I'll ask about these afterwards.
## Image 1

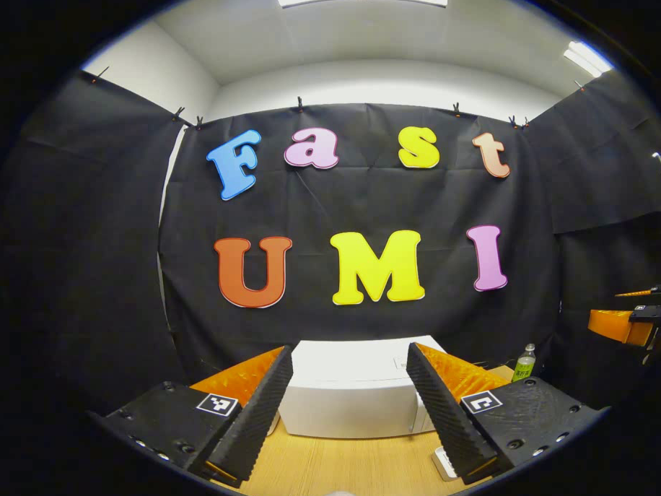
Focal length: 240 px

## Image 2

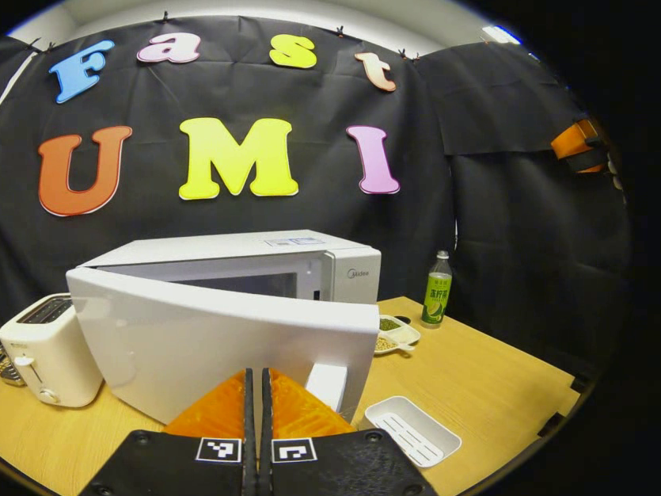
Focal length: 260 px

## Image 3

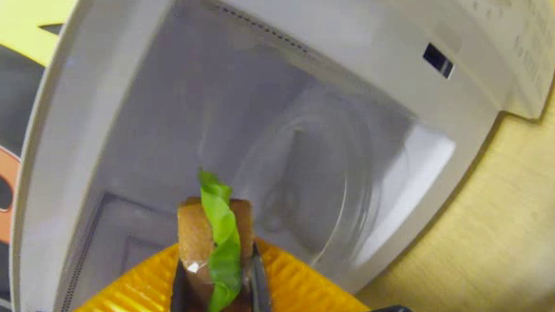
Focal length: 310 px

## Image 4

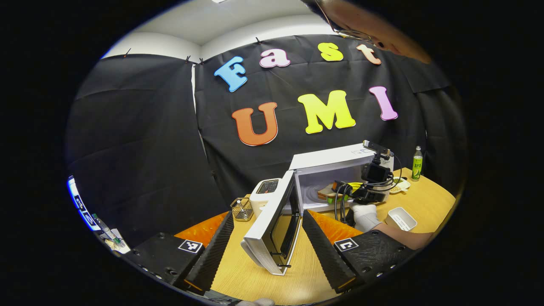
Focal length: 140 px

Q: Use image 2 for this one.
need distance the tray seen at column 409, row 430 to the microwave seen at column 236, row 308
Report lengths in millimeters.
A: As the crow flies, the tray seen at column 409, row 430 to the microwave seen at column 236, row 308 is 306 mm.
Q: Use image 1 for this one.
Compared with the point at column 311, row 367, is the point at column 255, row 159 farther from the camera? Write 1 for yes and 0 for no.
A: 1
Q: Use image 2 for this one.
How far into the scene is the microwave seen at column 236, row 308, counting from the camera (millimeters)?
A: Judging by eye, the microwave seen at column 236, row 308 is 136 mm from the camera.
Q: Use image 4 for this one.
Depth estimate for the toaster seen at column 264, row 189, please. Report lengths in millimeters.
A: The distance from the camera to the toaster seen at column 264, row 189 is 528 mm.
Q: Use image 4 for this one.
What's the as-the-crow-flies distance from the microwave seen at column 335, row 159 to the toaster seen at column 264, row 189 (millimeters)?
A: In the real scene, the microwave seen at column 335, row 159 and the toaster seen at column 264, row 189 are separated by 305 mm, point to point.
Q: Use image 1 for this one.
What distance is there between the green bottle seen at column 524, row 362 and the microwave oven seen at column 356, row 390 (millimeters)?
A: The distance from the green bottle seen at column 524, row 362 to the microwave oven seen at column 356, row 390 is 493 mm.
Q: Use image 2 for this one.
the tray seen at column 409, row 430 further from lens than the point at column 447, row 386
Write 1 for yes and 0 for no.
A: 0
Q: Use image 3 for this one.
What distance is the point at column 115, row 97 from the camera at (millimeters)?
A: The camera is separated from the point at column 115, row 97 by 88 mm.
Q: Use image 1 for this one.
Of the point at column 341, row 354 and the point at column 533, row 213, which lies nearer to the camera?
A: Looking at the point at column 341, row 354 and the point at column 533, row 213, the camera sits closer to the point at column 341, row 354.
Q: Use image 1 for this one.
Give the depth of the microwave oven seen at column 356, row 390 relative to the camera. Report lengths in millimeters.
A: From where the picture was taken, the microwave oven seen at column 356, row 390 is about 360 mm away.
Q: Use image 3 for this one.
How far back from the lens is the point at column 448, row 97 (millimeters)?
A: The scene depth at the point at column 448, row 97 is 144 mm.
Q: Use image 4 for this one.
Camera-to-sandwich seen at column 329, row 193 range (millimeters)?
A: The scene depth at the sandwich seen at column 329, row 193 is 506 mm.
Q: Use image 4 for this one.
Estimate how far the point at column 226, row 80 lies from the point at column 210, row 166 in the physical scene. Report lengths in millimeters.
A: From the point at column 210, row 166 to the point at column 226, row 80 it is 709 mm.
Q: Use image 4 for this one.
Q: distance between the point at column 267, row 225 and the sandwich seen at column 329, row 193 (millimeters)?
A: The straight-line distance between the point at column 267, row 225 and the sandwich seen at column 329, row 193 is 406 mm.
